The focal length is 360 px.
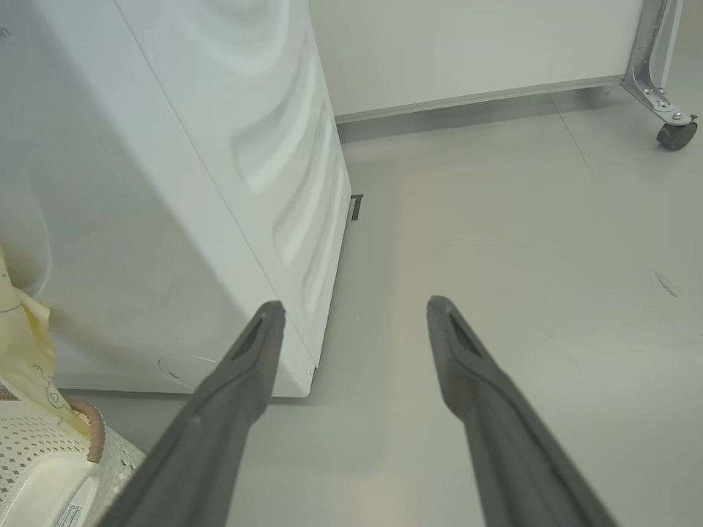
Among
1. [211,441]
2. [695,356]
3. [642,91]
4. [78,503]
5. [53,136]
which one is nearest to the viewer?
[211,441]

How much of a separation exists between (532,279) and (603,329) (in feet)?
0.369

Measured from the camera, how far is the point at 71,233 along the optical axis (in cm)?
25.5

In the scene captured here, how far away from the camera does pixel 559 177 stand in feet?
2.198

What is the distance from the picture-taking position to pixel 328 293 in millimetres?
545

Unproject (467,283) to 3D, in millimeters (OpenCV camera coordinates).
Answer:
(178, 31, 550)

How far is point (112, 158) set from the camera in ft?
0.663

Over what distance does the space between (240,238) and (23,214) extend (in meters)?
0.164

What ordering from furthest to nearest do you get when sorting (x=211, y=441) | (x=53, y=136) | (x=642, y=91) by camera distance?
(x=642, y=91) → (x=53, y=136) → (x=211, y=441)

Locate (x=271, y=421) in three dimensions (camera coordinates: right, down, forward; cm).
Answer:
(-10.4, 20.5, 46.5)

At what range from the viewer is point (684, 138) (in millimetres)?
639

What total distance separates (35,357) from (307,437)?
298 mm

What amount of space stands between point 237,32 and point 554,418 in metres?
0.511

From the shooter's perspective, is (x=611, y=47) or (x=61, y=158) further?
(x=611, y=47)

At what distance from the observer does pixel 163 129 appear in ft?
0.749

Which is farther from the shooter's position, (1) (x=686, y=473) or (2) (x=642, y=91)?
(2) (x=642, y=91)

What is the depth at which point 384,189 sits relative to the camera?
76.4cm

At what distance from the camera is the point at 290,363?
1.303ft

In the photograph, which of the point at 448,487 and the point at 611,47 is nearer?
the point at 448,487

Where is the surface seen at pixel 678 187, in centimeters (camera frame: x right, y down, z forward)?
(56.2, -13.0, 59.0)

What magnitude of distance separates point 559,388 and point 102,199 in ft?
1.597

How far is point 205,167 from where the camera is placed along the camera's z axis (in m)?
0.268

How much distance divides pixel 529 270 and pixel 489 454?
0.536m
